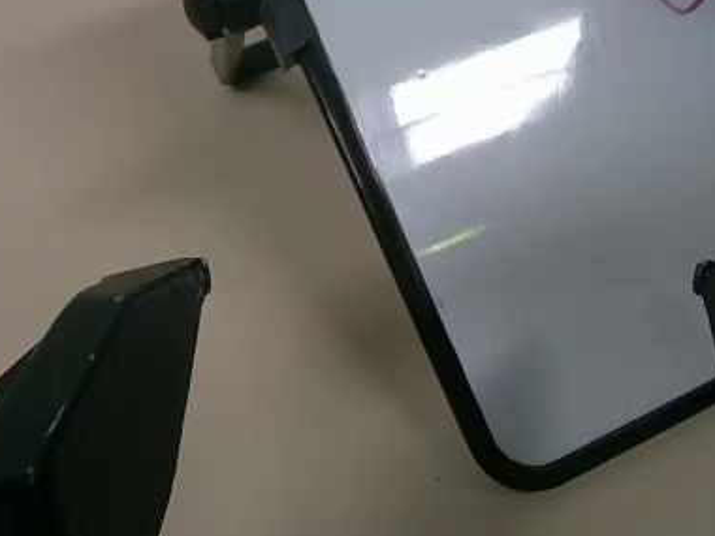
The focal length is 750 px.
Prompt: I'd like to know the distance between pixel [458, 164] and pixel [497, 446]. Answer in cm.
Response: ~5.6 centimeters

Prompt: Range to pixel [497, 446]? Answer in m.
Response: It's 0.144 meters away.

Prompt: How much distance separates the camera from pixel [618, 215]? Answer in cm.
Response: The depth is 15.0 centimeters.

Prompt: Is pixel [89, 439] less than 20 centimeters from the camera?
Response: Yes

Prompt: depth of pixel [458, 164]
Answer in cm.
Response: 14.7 centimeters.

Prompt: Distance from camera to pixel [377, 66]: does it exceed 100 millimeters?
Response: Yes

